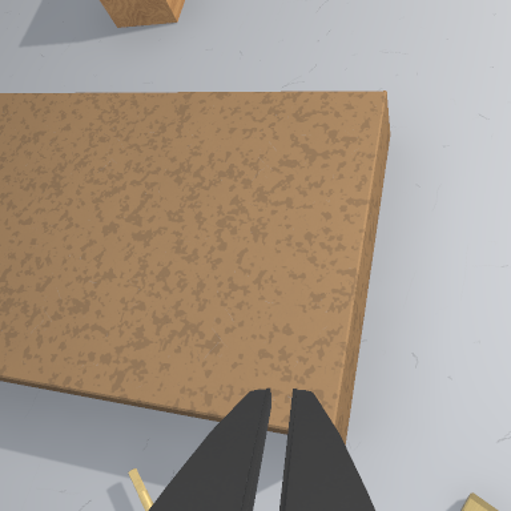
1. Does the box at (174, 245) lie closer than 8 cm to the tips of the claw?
no
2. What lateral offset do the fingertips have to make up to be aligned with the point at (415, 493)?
4.5 cm to the right
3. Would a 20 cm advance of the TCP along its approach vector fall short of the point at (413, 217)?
no
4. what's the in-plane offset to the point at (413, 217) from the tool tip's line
5.2 cm to the right and 2.1 cm up
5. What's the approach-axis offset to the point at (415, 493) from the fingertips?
4.2 cm
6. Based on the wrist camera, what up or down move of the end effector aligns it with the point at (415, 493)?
6.6 cm down
